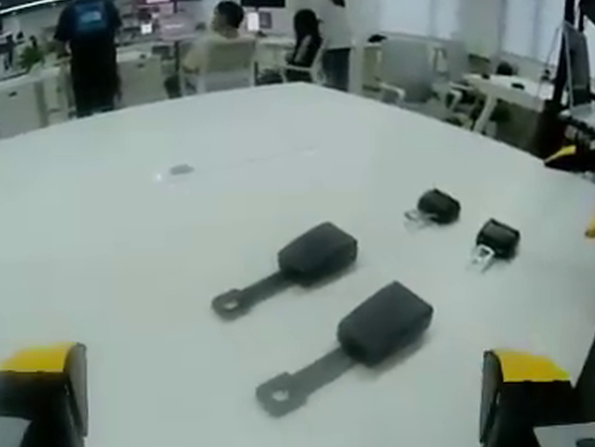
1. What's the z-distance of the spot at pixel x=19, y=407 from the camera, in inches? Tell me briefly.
Around 2.2 inches.
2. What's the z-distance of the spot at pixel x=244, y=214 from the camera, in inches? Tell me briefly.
Around 17.0 inches.
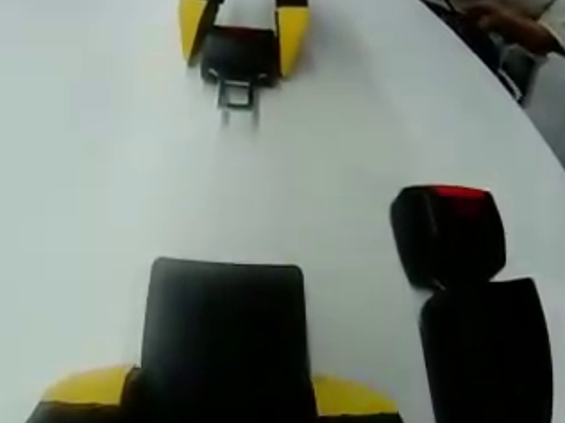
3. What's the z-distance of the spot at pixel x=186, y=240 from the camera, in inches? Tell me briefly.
Around 6.2 inches.
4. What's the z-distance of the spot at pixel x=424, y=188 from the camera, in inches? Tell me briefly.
Around 6.5 inches.
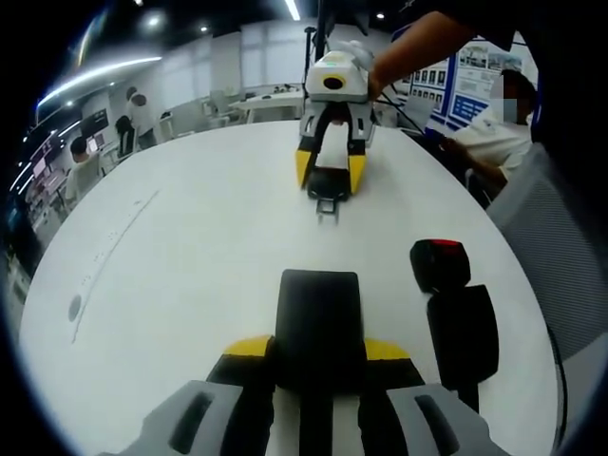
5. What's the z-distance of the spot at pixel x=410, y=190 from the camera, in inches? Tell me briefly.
Around 10.3 inches.
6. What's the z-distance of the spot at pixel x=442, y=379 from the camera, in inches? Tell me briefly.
Around 3.6 inches.
